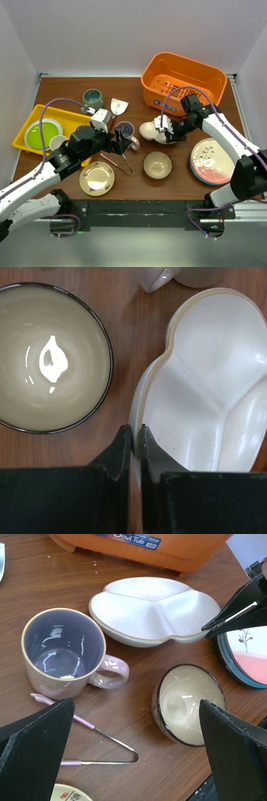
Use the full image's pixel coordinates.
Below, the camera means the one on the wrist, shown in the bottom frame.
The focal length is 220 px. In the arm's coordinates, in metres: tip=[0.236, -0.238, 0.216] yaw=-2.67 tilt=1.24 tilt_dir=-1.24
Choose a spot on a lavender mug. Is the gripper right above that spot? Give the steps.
Lavender mug: at (63, 650)
Going straight down, the gripper lands at: (89, 731)
Gap right in the image ≈ -0.051 m
Gap up in the image ≈ 0.110 m
Image right, in the arm's axes = (cos(yaw), sin(yaw)) = (cos(-2.67), sin(-2.67)) = (-0.891, -0.454)
Image up, in the arm's axes = (-sin(yaw), cos(yaw)) = (0.454, -0.891)
Move = gap right · image right + gap up · image up = -0.051 · (-0.891, -0.454) + 0.110 · (0.454, -0.891) = (0.095, -0.075) m
Goal = tip + move = (0.236, -0.238) + (0.095, -0.075) = (0.331, -0.313) m
Length of the move = √(0.095² + (-0.075)²) = 0.121 m
Lined up (within 0.02 m)? 0.121 ≥ 0.02, so no
